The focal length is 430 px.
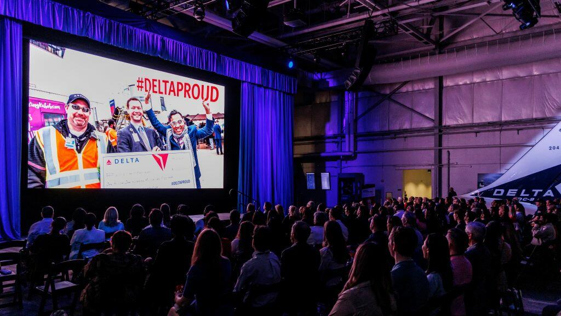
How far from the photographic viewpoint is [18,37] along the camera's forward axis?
359 inches

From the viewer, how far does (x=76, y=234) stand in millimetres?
5363

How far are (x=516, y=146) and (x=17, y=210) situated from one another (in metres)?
14.2

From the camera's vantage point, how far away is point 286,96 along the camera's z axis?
16.9 m

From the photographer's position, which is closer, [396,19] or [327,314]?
[327,314]

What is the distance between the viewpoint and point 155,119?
1145 cm

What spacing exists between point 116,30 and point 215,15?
2.94m

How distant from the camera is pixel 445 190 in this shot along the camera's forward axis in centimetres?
1551

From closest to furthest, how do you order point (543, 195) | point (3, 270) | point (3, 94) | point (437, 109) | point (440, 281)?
point (440, 281), point (3, 270), point (3, 94), point (543, 195), point (437, 109)

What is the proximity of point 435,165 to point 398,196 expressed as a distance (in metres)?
1.83

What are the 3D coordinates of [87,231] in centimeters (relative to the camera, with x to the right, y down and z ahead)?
(-240, 92, 540)

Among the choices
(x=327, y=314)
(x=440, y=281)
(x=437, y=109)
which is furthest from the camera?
(x=437, y=109)

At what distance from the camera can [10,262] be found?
522cm

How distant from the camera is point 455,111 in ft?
51.5

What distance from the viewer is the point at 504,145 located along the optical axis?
14367 millimetres

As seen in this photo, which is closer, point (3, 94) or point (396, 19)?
point (3, 94)

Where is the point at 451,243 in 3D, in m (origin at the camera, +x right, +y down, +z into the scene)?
(1.46, 0.72, 3.69)

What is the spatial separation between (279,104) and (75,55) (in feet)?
26.2

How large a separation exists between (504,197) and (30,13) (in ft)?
43.9

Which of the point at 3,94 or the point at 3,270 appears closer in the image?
the point at 3,270

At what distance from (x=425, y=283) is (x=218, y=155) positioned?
1109 cm

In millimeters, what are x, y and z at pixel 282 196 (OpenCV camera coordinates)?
(92, 1426, 16234)

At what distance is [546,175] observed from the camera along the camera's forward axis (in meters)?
12.4
